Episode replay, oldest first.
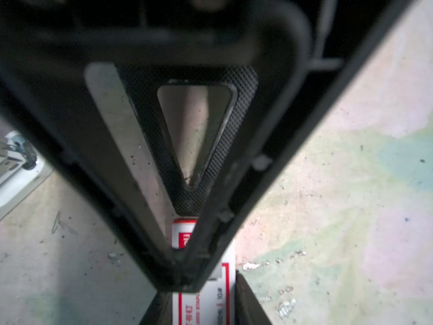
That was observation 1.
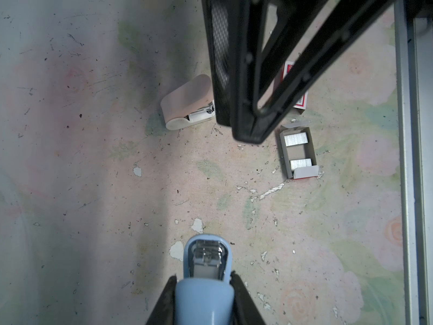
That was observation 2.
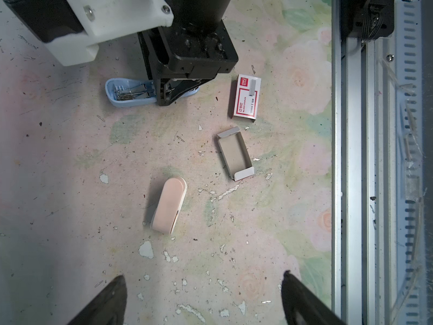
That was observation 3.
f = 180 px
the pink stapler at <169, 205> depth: 20.4 cm
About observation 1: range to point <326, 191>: 10.1 cm
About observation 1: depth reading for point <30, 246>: 9.3 cm
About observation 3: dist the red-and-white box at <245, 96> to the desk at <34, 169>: 27.7 cm
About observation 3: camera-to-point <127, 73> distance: 23.8 cm
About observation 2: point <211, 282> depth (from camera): 6.7 cm
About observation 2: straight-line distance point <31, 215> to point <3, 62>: 19.6 cm
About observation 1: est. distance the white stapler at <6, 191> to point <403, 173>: 21.0 cm
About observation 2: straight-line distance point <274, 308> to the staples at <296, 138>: 17.7 cm
